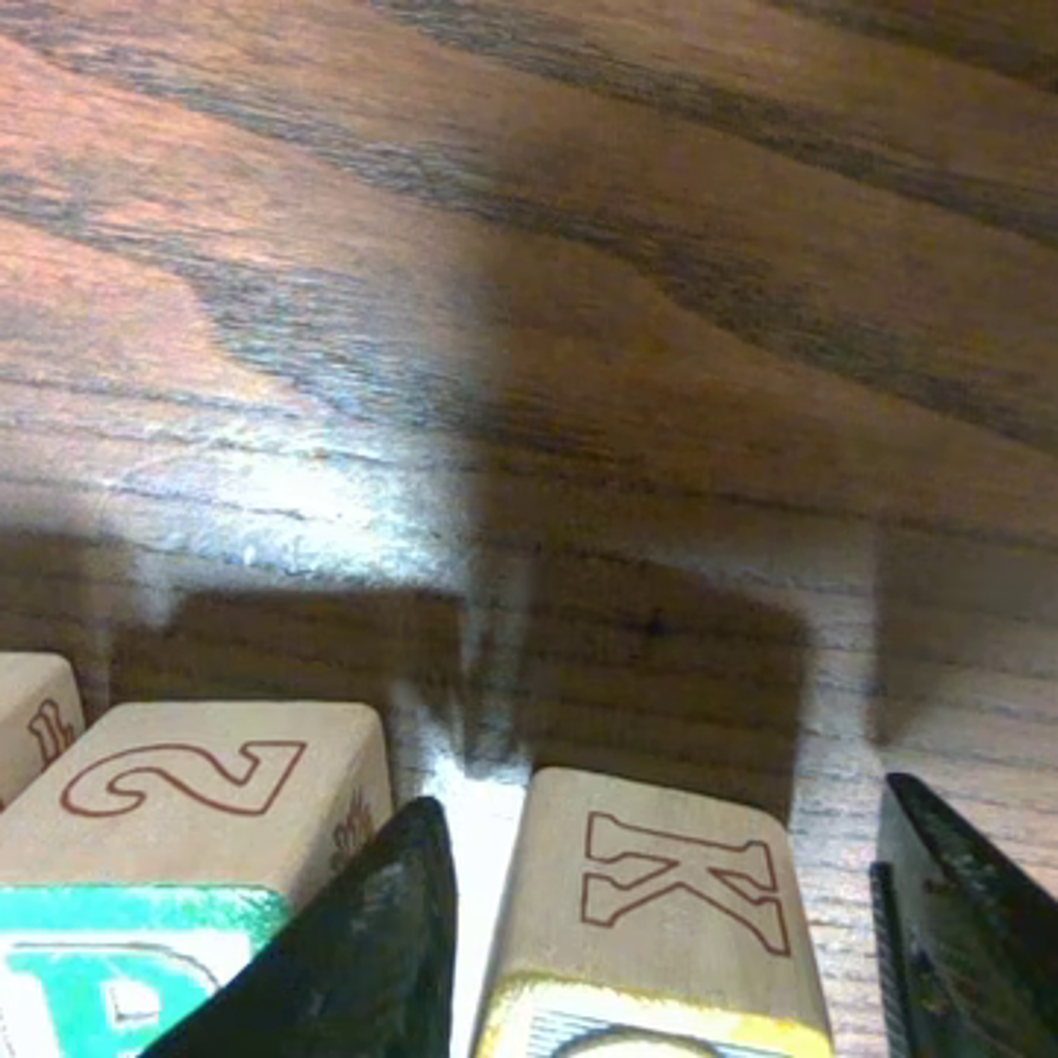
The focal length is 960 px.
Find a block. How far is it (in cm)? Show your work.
Position in the image: (656, 956)
Opposite edges: (504, 913), (800, 913)
Span in pixels = 800 - 504 = 296 px
Real span ≈ 2.7 cm
Depth = focal length * real span / span in pixels = 960 * 2.7 / 296 = 8.8 cm
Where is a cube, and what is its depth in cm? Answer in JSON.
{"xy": [101, 912], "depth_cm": 7.6}
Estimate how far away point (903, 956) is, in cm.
8.8
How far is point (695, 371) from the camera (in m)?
0.09
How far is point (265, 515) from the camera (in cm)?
9.6
